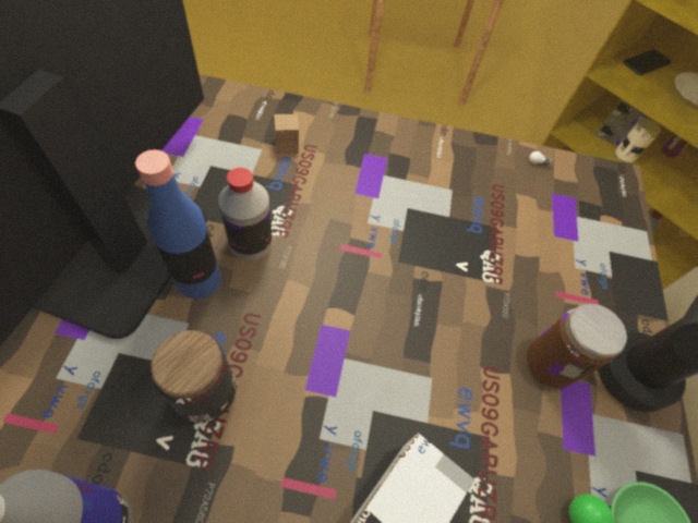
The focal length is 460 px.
Tell me how far it is between the monitor @ [64, 166] and the block @ [287, 133]. Report lengths in cm. Return JSON.
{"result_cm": 34.9}

Determine whether the jar @ [193, 376] is located at a distance greater than 100 cm from the camera. Return JSON.
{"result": false}

checking depth order, the block @ [287, 133] or the surface at [91, 270] nearer the camera? Return JSON.
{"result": "surface at [91, 270]"}

Between the ball @ [589, 510] and the surface at [590, 282], which is nearer the lens? Return JSON.
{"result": "ball @ [589, 510]"}

How far off is the jar @ [193, 376] from the ball @ [589, 510] in cm? Return JSON.
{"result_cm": 43.7}

need distance the surface at [515, 173] to the surface at [685, 136]
Report lengths in cm. Return JSON.
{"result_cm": 72.6}

please estimate depth for the monitor @ [64, 166]
Report lengths in cm. Return JSON.
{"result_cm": 45.3}

Give me the range from the camera to the surface at [112, 282]. Report lengths in cm. Return JSON.
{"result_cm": 60.9}

